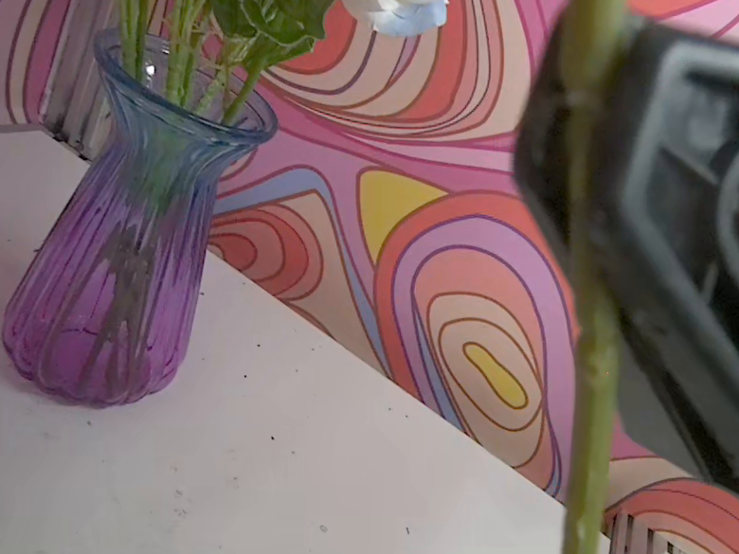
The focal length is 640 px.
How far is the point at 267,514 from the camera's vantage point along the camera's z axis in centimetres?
50.4

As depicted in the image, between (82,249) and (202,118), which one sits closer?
(202,118)

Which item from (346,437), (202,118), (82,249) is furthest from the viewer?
(346,437)

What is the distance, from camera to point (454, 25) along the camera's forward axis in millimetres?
645

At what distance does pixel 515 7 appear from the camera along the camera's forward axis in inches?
24.18

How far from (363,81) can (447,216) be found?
5.82 inches

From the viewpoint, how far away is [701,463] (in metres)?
0.075

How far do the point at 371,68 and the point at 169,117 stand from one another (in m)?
0.313

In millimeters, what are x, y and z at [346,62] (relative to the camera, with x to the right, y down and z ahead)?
(-13, -200, 705)

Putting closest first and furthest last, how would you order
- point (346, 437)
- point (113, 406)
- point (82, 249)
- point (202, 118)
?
1. point (202, 118)
2. point (82, 249)
3. point (113, 406)
4. point (346, 437)

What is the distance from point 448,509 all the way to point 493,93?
37.9 centimetres

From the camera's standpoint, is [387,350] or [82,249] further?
[387,350]

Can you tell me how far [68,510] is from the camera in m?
0.455

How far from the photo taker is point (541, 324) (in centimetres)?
67.7

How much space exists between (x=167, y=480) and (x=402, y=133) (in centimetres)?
37.6

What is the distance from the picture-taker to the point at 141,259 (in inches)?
19.22

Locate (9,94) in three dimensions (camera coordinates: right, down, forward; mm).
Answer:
(-324, -159, 788)

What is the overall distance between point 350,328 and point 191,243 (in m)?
0.309

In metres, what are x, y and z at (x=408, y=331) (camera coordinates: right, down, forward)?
(0.049, 0.059, 0.751)

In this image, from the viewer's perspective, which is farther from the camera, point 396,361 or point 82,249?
point 396,361

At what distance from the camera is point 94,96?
833 mm

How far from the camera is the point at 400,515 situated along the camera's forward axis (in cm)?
54.8

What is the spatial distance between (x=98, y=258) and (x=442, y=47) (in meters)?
0.353
